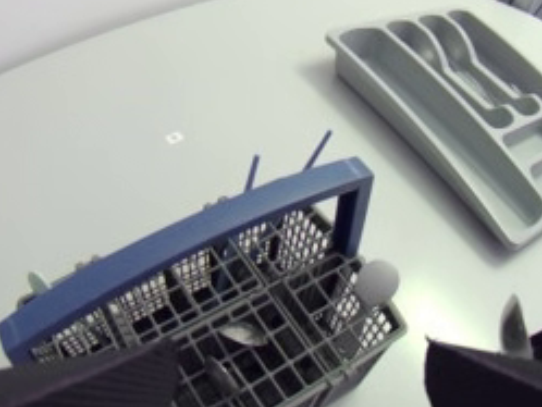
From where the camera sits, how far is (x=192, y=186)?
0.516 metres

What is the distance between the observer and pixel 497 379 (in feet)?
0.241

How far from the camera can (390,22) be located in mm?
649

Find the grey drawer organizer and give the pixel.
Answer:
[488, 94]

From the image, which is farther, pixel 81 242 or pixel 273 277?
pixel 81 242

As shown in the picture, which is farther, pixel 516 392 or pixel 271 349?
pixel 271 349

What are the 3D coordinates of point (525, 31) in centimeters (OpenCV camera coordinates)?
(48.1, -33.5, 81.4)

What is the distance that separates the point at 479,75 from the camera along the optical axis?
0.661 metres

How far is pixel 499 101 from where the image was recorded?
64.3 cm

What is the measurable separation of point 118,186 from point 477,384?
478 millimetres

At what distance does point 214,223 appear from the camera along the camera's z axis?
22.3 centimetres

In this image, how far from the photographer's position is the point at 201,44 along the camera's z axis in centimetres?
67.7

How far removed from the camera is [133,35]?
683 millimetres

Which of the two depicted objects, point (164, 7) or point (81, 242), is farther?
point (164, 7)

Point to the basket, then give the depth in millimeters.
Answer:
[205,314], 297 millimeters

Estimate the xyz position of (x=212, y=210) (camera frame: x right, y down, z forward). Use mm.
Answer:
(-27, 3, 227)

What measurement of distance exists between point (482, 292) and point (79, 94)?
0.534 metres

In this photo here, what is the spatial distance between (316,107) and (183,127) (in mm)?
166

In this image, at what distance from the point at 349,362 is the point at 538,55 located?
0.737 meters
